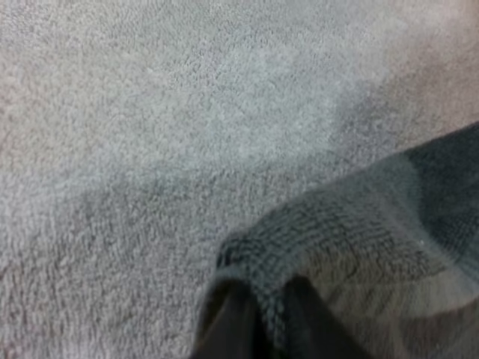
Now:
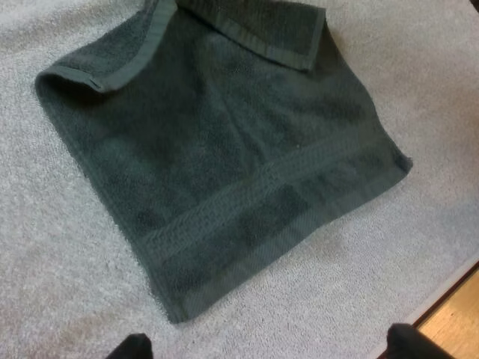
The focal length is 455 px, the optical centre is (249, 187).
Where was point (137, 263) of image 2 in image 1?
out of view
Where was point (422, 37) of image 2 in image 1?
out of view
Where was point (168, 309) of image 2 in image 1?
out of view
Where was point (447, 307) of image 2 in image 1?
out of view
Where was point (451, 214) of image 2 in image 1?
out of view
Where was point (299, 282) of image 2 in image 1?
out of view
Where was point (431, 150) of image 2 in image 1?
out of view
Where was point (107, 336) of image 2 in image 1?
out of view
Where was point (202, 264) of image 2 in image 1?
out of view
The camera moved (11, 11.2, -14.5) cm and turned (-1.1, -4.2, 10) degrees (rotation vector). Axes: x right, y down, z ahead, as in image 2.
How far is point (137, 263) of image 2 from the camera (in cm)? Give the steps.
In image 1: out of view, so can't triangulate
Estimated depth ≈ 31.2 cm
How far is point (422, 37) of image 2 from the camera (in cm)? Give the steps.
In image 1: out of view, so can't triangulate
Estimated depth ≈ 48.5 cm
